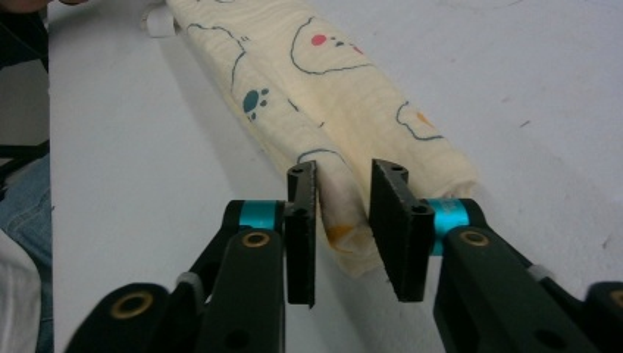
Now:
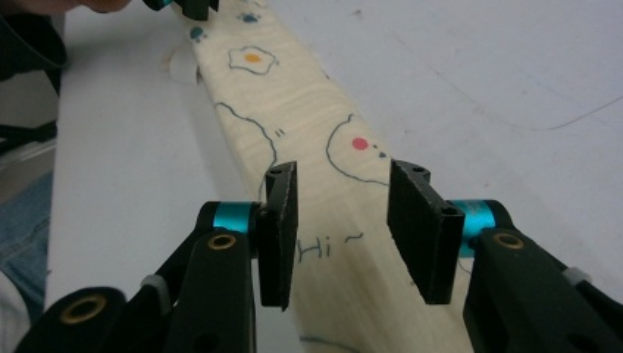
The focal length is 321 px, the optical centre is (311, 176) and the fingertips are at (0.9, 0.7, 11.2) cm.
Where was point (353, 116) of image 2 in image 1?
[314, 19]
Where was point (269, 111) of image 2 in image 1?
[235, 22]
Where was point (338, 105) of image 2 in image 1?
[299, 11]
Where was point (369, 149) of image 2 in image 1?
[327, 42]
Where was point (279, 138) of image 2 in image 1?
[246, 42]
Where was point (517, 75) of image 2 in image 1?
out of view
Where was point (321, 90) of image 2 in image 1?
[283, 4]
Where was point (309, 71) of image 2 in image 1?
out of view
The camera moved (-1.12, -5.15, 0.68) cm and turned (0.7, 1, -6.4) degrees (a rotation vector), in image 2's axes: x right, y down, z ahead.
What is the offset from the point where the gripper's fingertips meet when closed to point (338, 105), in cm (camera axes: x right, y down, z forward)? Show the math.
Match in image 1: (299, 11)
Lens distortion: small
With the camera's turn undone = (299, 11) rotated by (-0.7, -1, 6.4) degrees = (312, 15)
Disparity in y = 15 - 105 = -90 px
Pixels from centre = 15 - 176 = -161 px
Depth = (focal length * move down - pixels from centre * move ahead) / disparity = (321 * (-5.15) - (-161) * 0.68) / (-90) = (-1653.15 - (-109.48)) / (-90) = -1543.67 / (-90) = 17.2 cm
Right of the camera = (x - centre x) * depth / focal length = (338 - 311) * 17.2 / 321 = 1.4 cm
Down from the camera = (y - centre y) * depth / focal length = (105 - 176) * 17.2 / 321 = -3.8 cm
From the fingertips = (right, down, depth) - fingertips = (1.4, -3.8, 17.2) - (0.9, 0.7, 11.2) = (0.5, -4.5, 6.0) cm
Would the fingertips close on that exact spot? no
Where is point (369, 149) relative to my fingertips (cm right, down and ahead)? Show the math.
Match in image 1: (327, 42)
Lens distortion: small
With the camera's turn undone = (327, 42) rotated by (-0.7, -1, 6.4) degrees = (336, 49)
Disparity in y = 49 - 149 = -100 px
Pixels from centre = 49 - 176 = -127 px
Depth = (focal length * move down - pixels from centre * move ahead) / disparity = (321 * (-5.15) - (-127) * 0.68) / (-100) = (-1653.15 - (-86.36)) / (-100) = -1566.79 / (-100) = 15.7 cm
Right of the camera = (x - centre x) * depth / focal length = (369 - 311) * 15.7 / 321 = 2.8 cm
Down from the camera = (y - centre y) * depth / focal length = (149 - 176) * 15.7 / 321 = -1.3 cm
From the fingertips = (right, down, depth) - fingertips = (2.8, -1.3, 15.7) - (0.9, 0.7, 11.2) = (1.9, -2.0, 4.5) cm
Would the fingertips close on that exact spot? no
